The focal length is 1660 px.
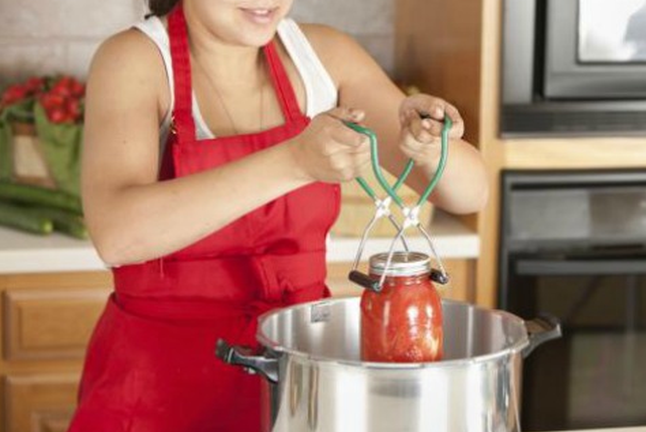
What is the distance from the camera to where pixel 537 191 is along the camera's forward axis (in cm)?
307

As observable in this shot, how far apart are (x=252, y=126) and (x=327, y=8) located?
146 cm

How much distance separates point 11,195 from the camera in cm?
319

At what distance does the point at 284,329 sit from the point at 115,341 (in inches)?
17.0

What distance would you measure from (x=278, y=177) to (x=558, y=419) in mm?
1488

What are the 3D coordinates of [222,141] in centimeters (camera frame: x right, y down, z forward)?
(-13, -10, 213)

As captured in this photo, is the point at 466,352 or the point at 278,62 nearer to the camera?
the point at 466,352

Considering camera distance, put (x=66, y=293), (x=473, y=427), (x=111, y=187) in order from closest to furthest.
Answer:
(x=473, y=427) < (x=111, y=187) < (x=66, y=293)

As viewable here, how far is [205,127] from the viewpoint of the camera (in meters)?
2.16

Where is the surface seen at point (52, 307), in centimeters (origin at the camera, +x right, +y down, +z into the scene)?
(-49, 16, 302)

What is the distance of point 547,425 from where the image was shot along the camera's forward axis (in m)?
3.18

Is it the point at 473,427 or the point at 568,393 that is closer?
the point at 473,427

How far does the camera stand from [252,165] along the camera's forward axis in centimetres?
185

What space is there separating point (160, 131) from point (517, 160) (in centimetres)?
107

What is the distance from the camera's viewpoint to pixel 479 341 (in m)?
1.81

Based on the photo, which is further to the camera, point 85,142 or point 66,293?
point 66,293

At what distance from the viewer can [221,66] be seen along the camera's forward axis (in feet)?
7.23

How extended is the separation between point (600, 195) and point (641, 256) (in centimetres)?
15

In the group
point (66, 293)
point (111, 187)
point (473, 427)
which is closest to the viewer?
point (473, 427)

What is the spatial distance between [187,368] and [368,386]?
23.2 inches

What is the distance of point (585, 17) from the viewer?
9.97 feet

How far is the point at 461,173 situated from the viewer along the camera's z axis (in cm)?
207

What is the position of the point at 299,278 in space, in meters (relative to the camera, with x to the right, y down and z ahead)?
(-0.03, 0.08, 2.17)
